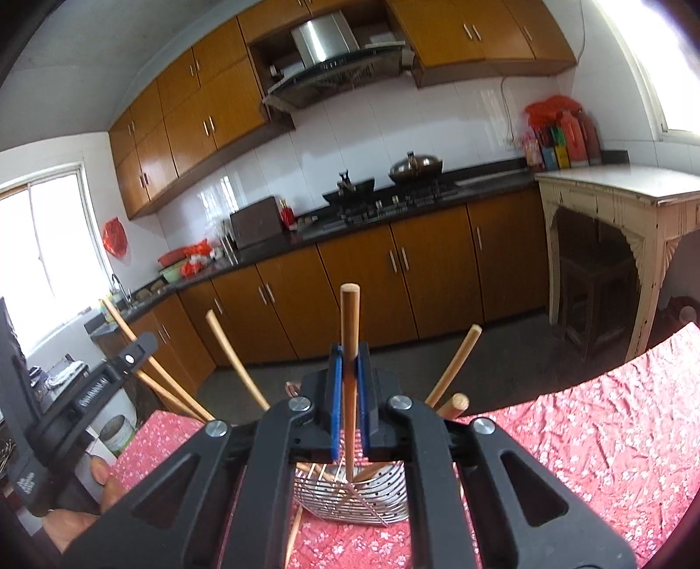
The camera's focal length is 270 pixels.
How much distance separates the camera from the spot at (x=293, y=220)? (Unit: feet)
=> 5.9 ft.
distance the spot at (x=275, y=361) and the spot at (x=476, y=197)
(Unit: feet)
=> 5.2 ft.
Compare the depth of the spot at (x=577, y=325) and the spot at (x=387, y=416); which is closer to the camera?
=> The spot at (x=387, y=416).
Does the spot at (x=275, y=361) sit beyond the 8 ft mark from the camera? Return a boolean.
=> False
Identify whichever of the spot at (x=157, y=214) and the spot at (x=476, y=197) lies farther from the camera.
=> The spot at (x=157, y=214).
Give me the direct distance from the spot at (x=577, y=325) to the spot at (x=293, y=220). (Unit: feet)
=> 6.1 ft.
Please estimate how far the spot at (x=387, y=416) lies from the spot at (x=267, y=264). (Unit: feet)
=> 4.7 ft.
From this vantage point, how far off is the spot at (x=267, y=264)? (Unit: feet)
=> 4.6 ft.
